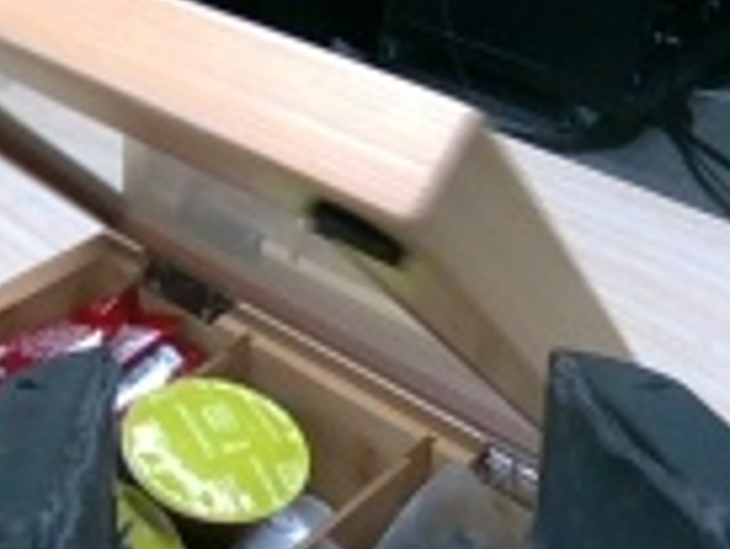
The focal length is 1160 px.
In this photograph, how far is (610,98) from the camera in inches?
75.38

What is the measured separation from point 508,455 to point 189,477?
0.087m

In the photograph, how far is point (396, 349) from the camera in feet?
1.070

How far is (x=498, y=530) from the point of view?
0.302 meters

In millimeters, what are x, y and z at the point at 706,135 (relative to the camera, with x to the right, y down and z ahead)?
(564, -228, 2053)

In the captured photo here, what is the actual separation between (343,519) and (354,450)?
4.8 cm

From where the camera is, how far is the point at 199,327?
0.367 meters

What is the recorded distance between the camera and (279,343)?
35.9cm

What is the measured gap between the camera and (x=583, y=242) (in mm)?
560

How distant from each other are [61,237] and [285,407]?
8.66 inches

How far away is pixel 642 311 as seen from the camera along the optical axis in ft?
1.696

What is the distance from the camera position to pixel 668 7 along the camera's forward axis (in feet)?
6.575

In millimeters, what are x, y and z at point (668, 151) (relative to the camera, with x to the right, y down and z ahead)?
(487, -196, 1986)

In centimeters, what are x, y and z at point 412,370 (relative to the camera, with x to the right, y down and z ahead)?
(1.2, 2.7, 31.9)

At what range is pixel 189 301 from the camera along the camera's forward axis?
374 mm

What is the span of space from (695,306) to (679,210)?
3.21 inches

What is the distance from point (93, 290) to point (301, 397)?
0.296 feet

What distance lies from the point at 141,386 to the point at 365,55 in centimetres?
169.3
